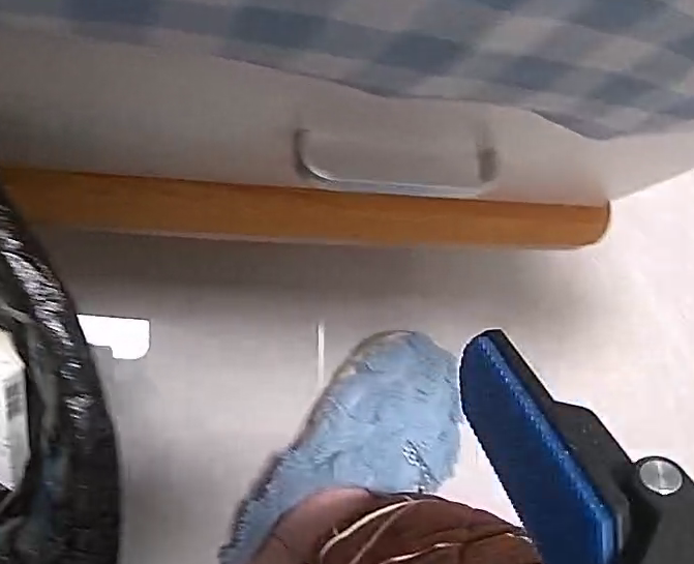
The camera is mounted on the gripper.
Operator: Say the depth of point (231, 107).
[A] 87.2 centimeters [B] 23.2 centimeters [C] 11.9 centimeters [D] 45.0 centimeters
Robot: B
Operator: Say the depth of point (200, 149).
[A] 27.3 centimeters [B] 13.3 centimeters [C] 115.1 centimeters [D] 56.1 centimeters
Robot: A
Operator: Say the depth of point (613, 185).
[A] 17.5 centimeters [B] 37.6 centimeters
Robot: B
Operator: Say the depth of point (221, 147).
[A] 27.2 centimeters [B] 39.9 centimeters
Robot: A
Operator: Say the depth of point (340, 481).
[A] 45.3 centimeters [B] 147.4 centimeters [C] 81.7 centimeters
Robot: A
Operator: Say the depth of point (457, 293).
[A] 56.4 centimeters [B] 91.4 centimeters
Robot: A
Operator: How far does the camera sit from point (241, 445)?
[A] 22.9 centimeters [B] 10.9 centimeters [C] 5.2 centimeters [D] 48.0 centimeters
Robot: D
